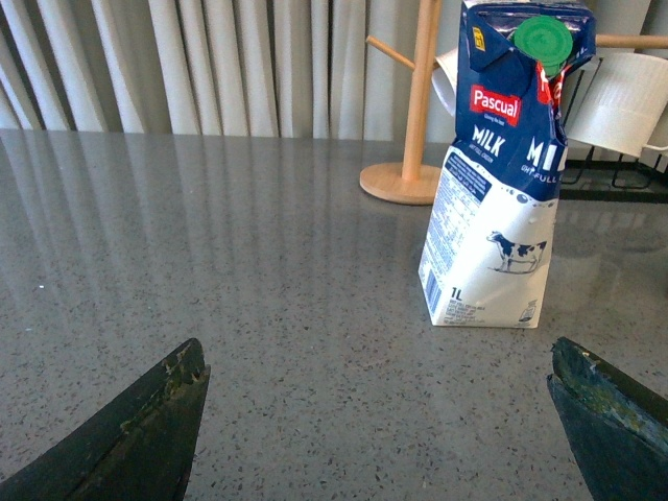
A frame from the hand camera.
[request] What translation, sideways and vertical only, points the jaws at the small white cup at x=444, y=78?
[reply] right 11.5 centimetres, up 1.0 centimetres
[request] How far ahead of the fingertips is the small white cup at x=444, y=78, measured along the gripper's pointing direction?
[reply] 42.6 centimetres
